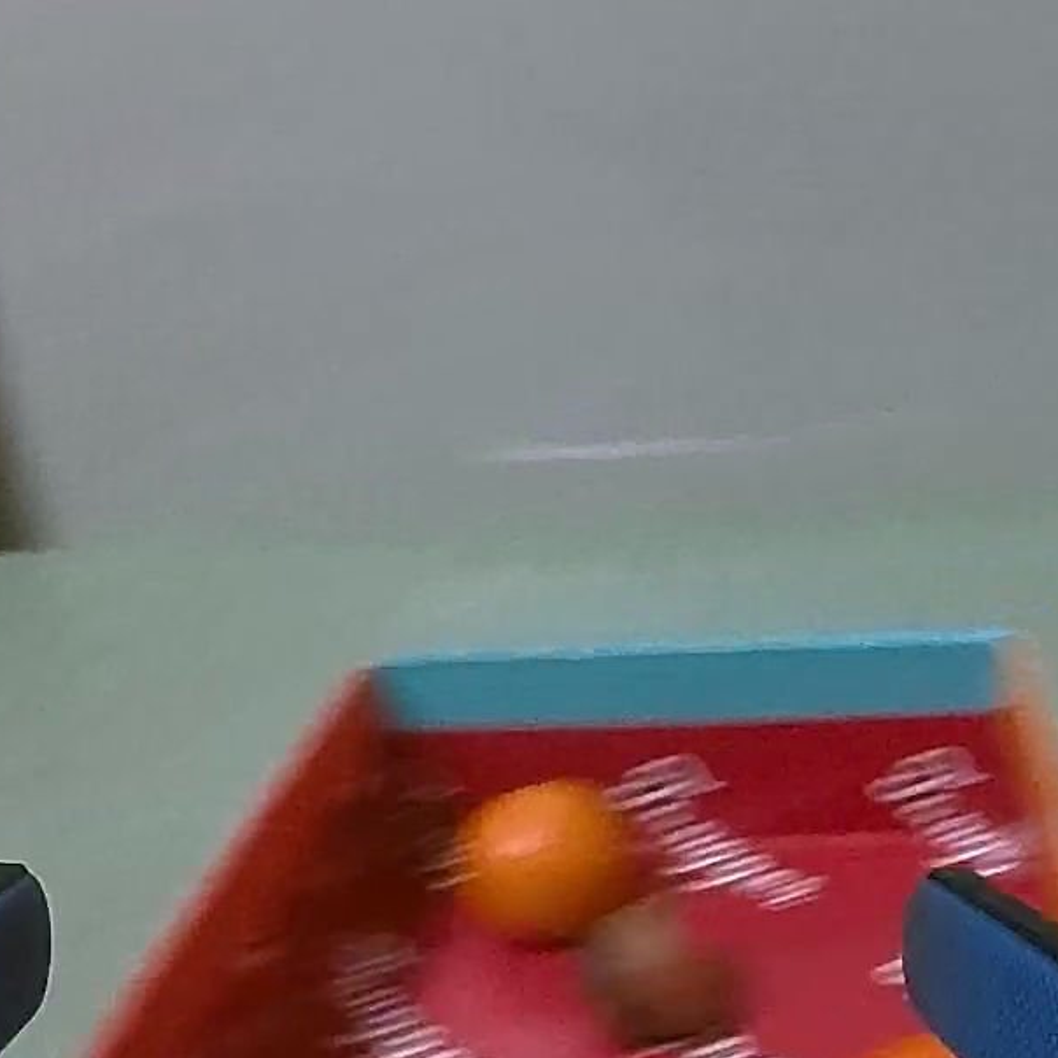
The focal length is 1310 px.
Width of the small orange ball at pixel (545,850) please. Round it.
~4 cm
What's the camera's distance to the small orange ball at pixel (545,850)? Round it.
~30 cm
